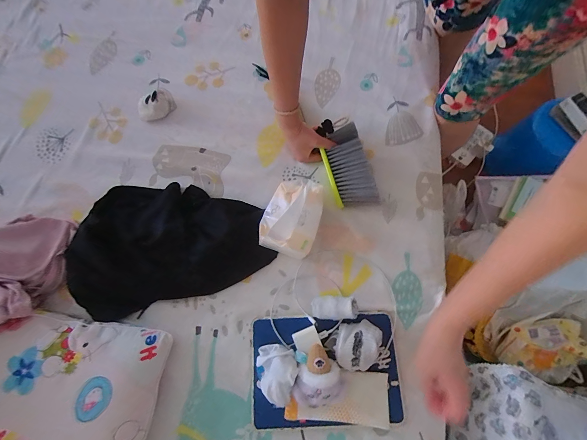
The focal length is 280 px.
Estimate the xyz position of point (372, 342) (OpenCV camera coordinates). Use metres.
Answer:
(0.128, 0.199, 0.453)

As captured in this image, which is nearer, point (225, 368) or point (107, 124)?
point (225, 368)

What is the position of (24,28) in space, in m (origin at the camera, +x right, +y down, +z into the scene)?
(-0.692, -0.493, 0.722)

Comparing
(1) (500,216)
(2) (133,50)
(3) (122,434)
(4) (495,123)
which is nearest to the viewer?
(3) (122,434)

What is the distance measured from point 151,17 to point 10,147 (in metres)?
0.468

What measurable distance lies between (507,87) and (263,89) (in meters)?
0.502

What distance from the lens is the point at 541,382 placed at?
464 millimetres

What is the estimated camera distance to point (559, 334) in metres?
0.643

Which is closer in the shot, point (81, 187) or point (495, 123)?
point (81, 187)

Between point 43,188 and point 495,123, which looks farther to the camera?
point 495,123

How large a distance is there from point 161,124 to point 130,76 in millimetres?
173

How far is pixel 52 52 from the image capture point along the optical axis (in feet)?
2.288

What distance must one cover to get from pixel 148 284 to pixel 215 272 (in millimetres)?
117

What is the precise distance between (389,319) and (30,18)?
1.135m

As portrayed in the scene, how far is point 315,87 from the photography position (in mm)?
680

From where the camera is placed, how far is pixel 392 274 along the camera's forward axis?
1.744 feet

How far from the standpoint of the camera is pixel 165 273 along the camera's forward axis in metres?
0.511

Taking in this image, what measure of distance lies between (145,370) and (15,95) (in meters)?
0.747

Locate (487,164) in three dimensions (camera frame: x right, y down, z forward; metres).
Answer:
(0.702, -0.201, 1.011)

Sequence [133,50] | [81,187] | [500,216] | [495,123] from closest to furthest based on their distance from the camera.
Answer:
[81,187] < [133,50] < [500,216] < [495,123]

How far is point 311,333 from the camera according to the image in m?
0.481

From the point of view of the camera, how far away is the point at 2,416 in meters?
0.434

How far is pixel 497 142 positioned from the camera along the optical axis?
3.276 ft
